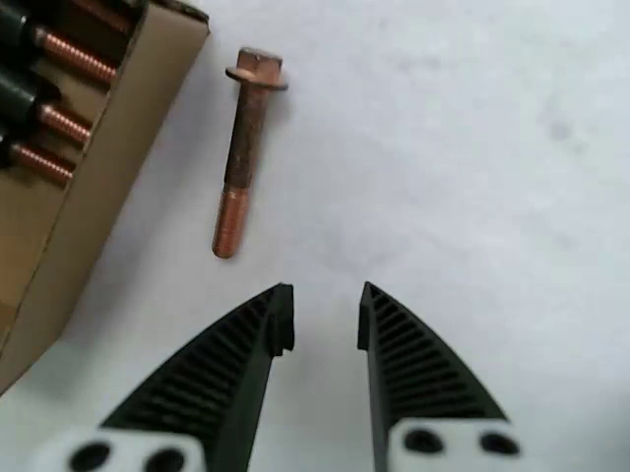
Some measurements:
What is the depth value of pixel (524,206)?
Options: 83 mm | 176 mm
176 mm
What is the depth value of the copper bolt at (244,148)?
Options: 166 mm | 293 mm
166 mm
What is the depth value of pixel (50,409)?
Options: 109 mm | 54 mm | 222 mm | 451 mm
222 mm
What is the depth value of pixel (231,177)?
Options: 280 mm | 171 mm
171 mm
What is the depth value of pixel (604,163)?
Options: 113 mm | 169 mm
169 mm
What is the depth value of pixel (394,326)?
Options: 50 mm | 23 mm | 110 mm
110 mm
